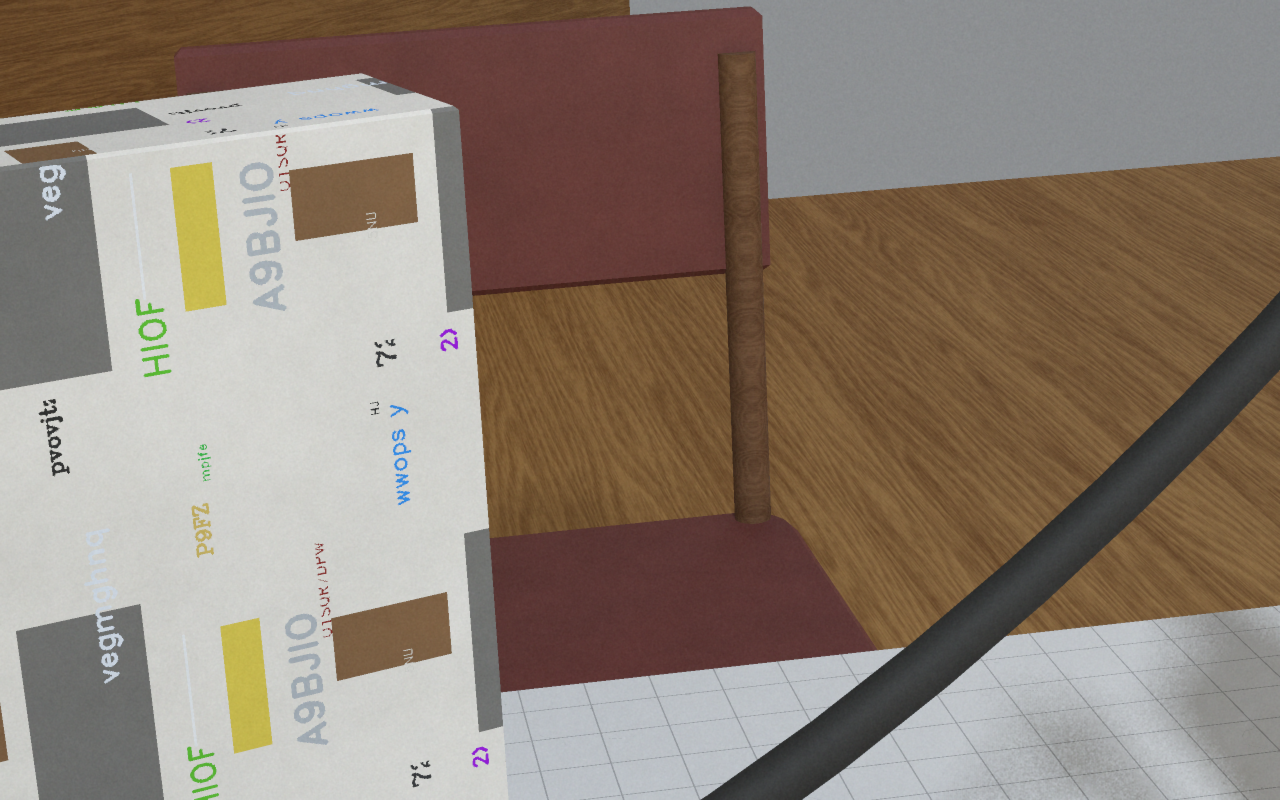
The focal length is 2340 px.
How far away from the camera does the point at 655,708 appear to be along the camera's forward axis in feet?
2.874

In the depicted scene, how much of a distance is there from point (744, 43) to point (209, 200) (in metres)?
1.270

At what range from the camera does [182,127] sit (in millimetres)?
468

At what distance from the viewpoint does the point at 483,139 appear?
1.687m

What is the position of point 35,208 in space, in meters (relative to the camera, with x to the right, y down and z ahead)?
(-0.114, -0.036, 0.442)

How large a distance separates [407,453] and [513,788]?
0.352 metres

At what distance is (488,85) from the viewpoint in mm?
1676

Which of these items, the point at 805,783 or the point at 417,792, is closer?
the point at 805,783

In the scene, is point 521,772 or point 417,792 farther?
point 521,772

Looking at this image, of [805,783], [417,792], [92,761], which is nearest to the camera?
[805,783]

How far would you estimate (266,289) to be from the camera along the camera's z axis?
1.531 ft

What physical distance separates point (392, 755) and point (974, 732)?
38.2 centimetres

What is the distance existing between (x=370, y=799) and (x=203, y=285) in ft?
0.398

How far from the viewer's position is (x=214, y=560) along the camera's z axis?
18.74 inches

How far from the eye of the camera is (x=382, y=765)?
1.659ft

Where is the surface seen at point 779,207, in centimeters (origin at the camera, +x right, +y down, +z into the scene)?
(29.2, -40.3, 489.9)

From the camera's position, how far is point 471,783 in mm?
517

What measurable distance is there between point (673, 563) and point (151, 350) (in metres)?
1.275

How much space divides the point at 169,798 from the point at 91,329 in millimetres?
102

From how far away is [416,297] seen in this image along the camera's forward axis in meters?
0.482

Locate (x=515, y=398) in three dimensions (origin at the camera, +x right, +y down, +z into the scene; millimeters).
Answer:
(-197, -2, 3696)

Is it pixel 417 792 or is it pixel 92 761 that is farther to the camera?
pixel 417 792

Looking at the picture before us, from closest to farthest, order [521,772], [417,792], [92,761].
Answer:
1. [92,761]
2. [417,792]
3. [521,772]
